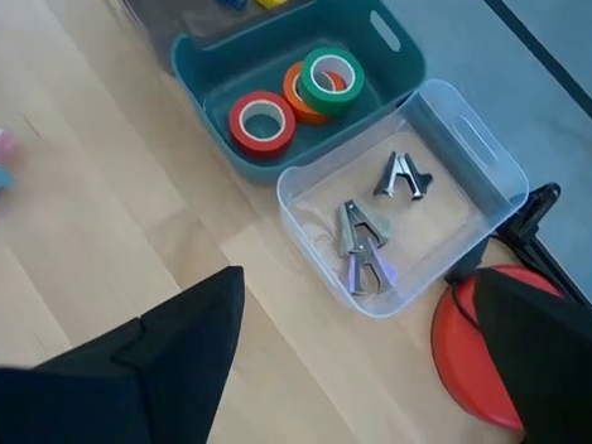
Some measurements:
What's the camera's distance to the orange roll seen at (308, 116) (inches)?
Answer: 16.1 inches
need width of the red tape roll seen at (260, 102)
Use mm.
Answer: 60 millimeters
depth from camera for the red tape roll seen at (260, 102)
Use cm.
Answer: 39.3 centimeters
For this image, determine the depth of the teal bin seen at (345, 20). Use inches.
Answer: 16.7 inches
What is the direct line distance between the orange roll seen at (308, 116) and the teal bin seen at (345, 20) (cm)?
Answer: 11.2 centimeters
